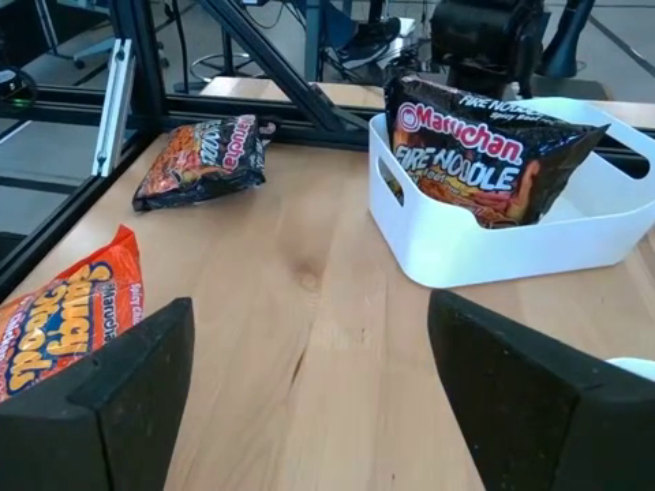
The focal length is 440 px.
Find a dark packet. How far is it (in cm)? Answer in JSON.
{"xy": [491, 161], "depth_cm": 28.8}
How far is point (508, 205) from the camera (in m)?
0.298
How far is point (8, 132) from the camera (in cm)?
217.2
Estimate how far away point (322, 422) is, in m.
0.251
